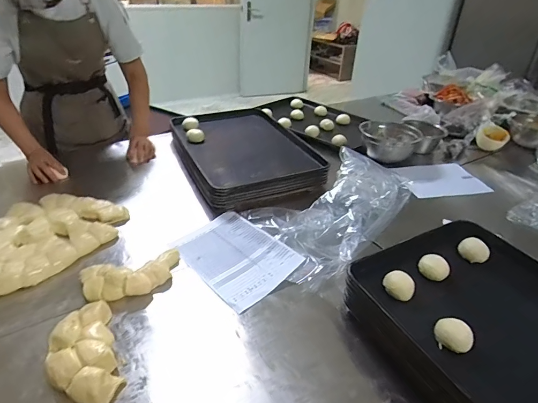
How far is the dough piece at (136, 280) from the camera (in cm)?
78.1
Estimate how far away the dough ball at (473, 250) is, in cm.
78.7
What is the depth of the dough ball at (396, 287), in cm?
70.7
